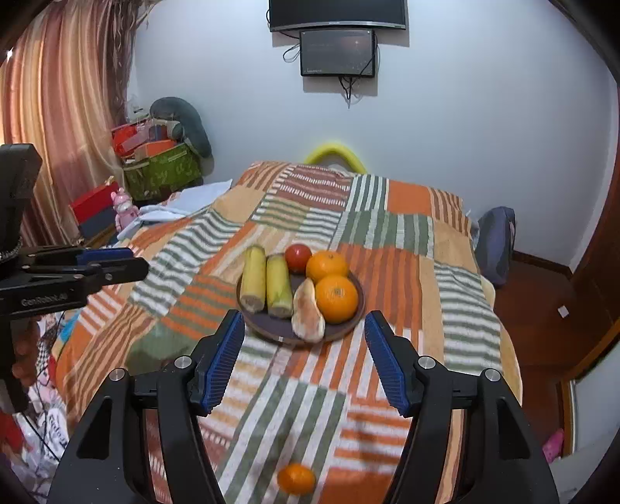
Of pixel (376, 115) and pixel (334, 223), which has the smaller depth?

Pixel (334, 223).

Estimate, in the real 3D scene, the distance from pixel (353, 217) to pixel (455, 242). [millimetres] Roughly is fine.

247 millimetres.

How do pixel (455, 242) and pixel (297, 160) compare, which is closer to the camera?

Pixel (455, 242).

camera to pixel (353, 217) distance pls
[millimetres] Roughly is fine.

541 millimetres.

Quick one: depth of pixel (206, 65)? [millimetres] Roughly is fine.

1123 millimetres.

